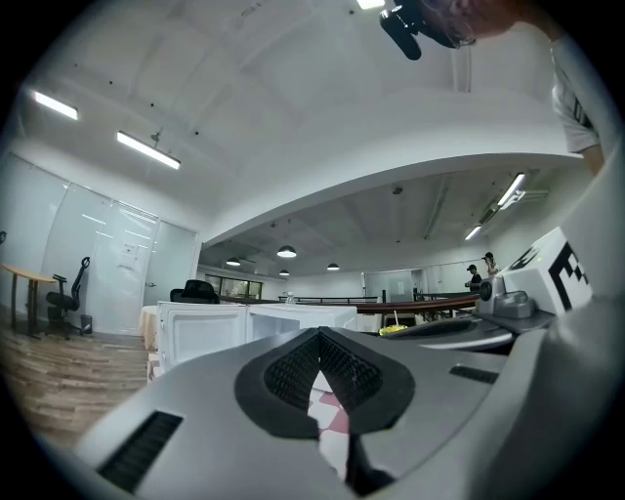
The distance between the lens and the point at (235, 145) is 2.29 m.
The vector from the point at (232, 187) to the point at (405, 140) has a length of 3.26 m.
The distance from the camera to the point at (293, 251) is 3.91 m.
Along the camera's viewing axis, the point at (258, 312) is 0.58 m out.
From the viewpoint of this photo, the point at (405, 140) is 1.14 m away.
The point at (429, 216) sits 3.84 m from the camera.
